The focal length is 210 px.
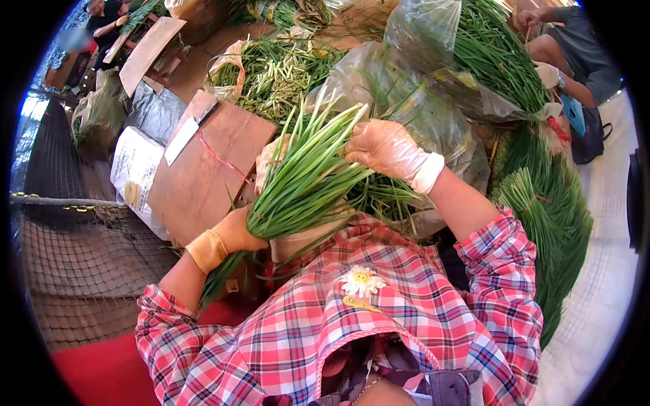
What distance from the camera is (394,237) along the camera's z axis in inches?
15.01

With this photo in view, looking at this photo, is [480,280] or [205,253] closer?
[480,280]

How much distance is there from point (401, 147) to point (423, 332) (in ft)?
0.704

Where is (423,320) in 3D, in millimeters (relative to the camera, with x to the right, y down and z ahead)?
(98, 121, 170)

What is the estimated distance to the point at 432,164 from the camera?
0.762ft

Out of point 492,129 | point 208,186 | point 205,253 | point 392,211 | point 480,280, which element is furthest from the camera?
point 492,129

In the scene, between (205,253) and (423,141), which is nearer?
(205,253)

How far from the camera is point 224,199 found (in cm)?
50.8

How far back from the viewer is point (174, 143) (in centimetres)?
53.4

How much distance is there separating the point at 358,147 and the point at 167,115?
47.29 inches

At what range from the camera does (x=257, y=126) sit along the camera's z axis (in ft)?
1.653

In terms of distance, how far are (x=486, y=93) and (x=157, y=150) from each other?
1.198 meters

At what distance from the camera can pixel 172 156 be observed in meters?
0.534

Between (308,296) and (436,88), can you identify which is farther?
(436,88)

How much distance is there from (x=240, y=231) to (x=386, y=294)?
228 millimetres

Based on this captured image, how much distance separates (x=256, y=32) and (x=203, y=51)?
0.375m

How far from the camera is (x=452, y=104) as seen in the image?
55.9 centimetres

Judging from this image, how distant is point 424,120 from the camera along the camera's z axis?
1.800 feet

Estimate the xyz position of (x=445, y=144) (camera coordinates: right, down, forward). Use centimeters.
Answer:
(38.5, -18.8, 58.5)

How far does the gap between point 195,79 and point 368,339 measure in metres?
1.315

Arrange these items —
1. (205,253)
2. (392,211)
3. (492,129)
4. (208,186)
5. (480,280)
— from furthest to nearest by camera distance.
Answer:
1. (492,129)
2. (392,211)
3. (208,186)
4. (205,253)
5. (480,280)

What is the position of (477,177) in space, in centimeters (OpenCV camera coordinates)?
(53.5, -8.6, 59.6)

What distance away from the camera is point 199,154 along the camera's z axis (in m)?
0.522
